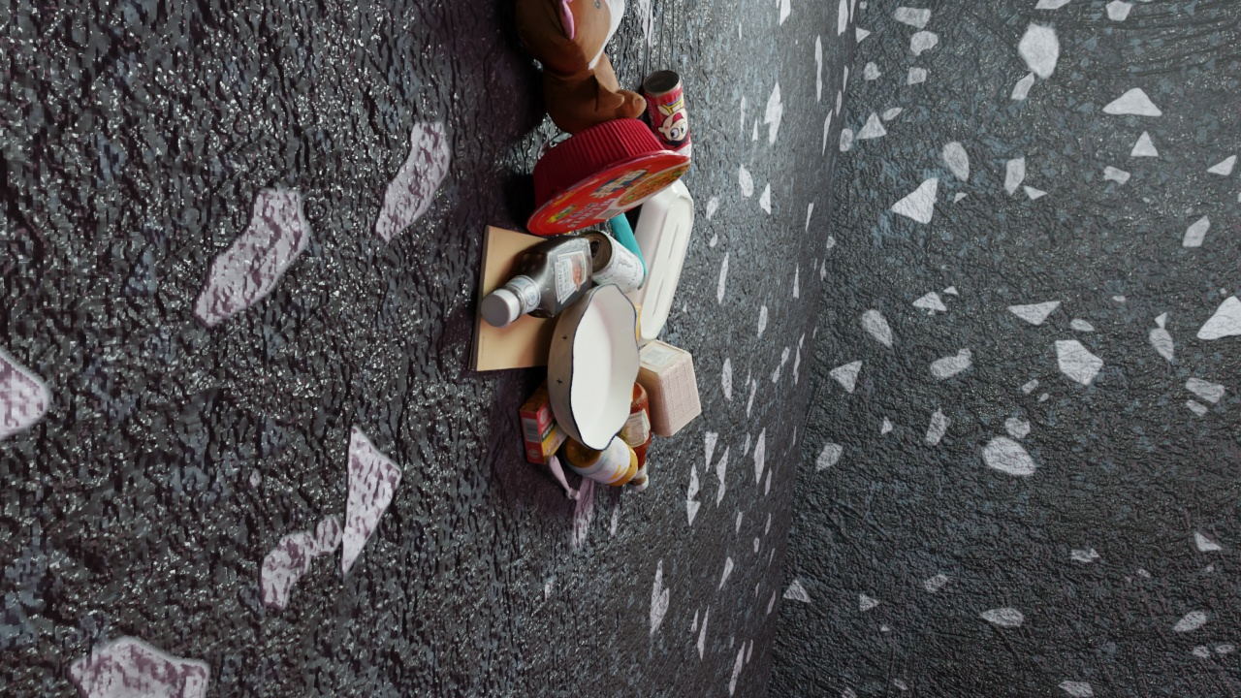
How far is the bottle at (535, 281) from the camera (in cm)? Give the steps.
Endpoints: (489, 324), (589, 241)
True size ≈ 14.1 cm
Size in the image = sqrt((589 - 489)^2 + (324 - 241)^2) = 130 px
Focal length ≈ 890 px
Depth = focal length * true size / size in the image = 890 * 14.1 / 130 = 96.5 cm
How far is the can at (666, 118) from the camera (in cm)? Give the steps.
Endpoints: (661, 70), (674, 151)
True size ≈ 11.8 cm
Size in the image = sqrt((674 - 661)^2 + (151 - 70)^2) = 82 px
Depth = focal length * true size / size in the image = 890 * 11.8 / 82 = 128.1 cm
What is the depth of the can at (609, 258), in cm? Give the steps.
Endpoints: (582, 233), (640, 287)
True size ≈ 10.0 cm
Size in the image = sqrt((640 - 582)^2 + (287 - 233)^2) = 79 px
Depth = focal length * true size / size in the image = 890 * 10.0 / 79 = 112.7 cm
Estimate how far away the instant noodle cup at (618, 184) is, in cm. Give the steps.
Endpoints: (526, 228), (690, 158)
True size ≈ 19.5 cm
Size in the image = sqrt((690 - 526)^2 + (228 - 158)^2) = 178 px
Depth = focal length * true size / size in the image = 890 * 19.5 / 178 = 97.5 cm
